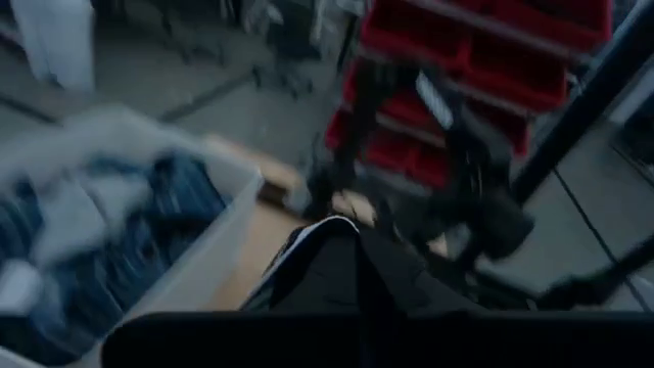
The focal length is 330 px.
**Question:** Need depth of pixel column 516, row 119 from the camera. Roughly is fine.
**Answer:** 6 ft, roughly.

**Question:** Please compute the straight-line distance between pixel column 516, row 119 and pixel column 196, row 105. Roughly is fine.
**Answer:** Roughly 8 ft.

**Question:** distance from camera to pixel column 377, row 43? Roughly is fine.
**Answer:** Looks like 6 ft.

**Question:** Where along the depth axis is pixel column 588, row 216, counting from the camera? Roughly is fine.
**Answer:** I'd say 11 ft.

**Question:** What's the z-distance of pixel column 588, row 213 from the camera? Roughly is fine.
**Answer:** It's 11 ft away.

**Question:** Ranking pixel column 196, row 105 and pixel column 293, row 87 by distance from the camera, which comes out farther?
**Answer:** The farther one is pixel column 293, row 87.

